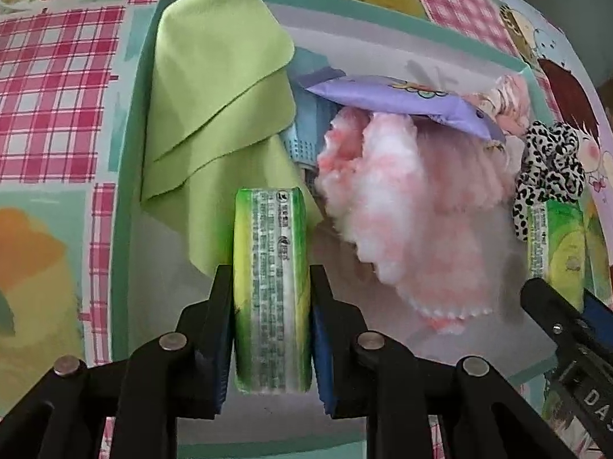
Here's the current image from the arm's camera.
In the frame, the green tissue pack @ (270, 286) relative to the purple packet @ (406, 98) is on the left.
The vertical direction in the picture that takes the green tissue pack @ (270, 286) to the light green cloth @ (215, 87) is up.
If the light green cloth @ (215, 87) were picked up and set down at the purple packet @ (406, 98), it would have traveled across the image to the right.
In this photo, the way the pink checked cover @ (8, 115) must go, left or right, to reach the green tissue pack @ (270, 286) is right.
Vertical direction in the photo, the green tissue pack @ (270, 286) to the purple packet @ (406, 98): up.
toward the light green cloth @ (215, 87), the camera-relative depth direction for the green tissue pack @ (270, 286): farther
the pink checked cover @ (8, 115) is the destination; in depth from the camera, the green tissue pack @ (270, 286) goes farther
